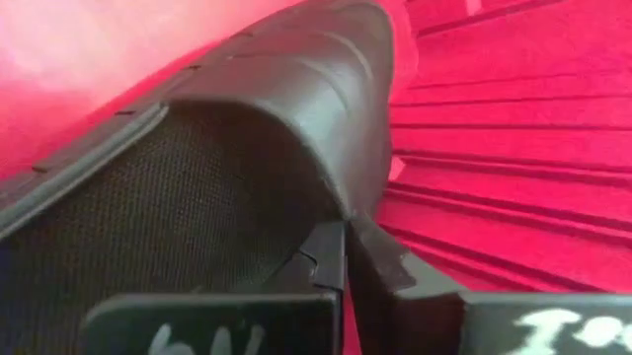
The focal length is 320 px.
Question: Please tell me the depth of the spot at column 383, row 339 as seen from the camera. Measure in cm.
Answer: 7cm

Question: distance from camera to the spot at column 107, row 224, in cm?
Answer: 9cm

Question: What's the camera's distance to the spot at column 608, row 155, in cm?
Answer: 17cm

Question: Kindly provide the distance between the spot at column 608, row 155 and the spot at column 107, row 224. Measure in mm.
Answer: 230mm

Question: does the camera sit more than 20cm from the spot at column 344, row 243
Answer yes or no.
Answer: no

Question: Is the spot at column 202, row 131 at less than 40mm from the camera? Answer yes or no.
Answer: no

